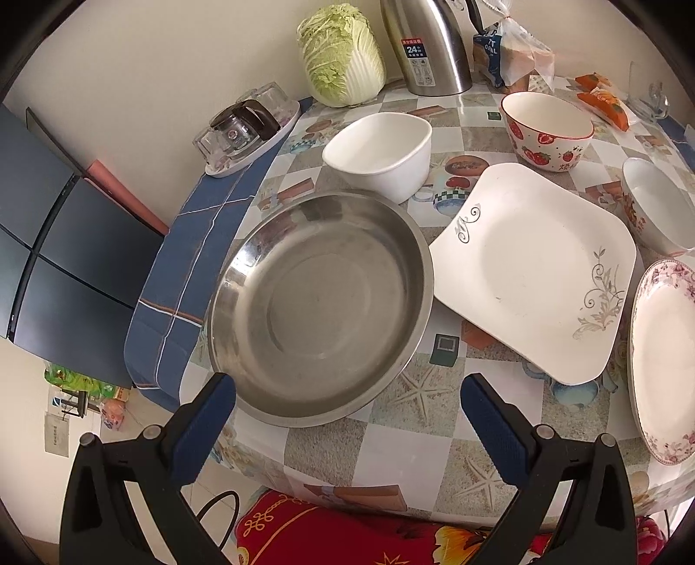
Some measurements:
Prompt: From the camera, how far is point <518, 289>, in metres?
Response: 0.180m, roughly.

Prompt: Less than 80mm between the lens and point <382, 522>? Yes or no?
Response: no

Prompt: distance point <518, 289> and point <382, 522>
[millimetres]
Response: Just about 215mm.

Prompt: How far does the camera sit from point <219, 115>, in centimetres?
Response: 41.3cm or so.

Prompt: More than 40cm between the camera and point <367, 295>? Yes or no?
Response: no

